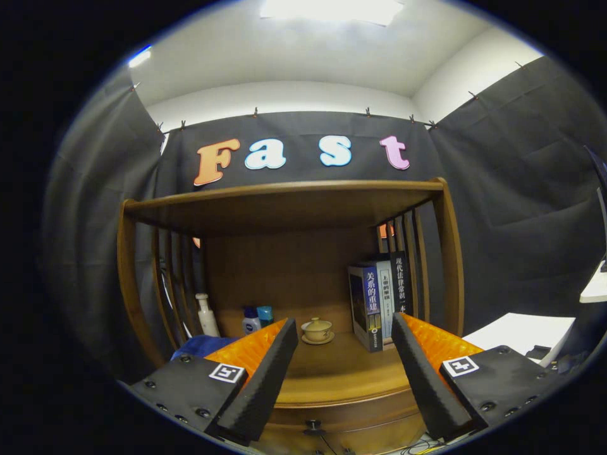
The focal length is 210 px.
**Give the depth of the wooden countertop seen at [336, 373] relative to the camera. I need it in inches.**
13.9 inches.

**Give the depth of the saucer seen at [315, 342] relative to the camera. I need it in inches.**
20.5 inches.

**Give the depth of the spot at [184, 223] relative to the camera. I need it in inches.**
17.7 inches.

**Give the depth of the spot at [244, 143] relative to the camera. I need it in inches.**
53.6 inches.

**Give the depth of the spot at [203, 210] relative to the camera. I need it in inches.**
14.9 inches.

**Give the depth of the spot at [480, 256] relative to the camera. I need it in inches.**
40.5 inches.

